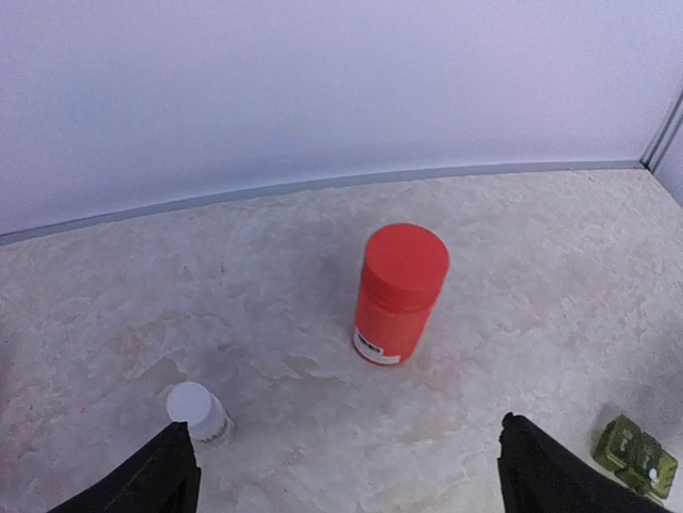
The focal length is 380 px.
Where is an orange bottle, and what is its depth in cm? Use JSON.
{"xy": [397, 294], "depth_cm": 21.0}
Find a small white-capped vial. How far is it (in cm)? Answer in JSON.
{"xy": [194, 410], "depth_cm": 19.9}
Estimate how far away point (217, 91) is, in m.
0.340
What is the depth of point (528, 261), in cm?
36.5
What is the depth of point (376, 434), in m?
0.250
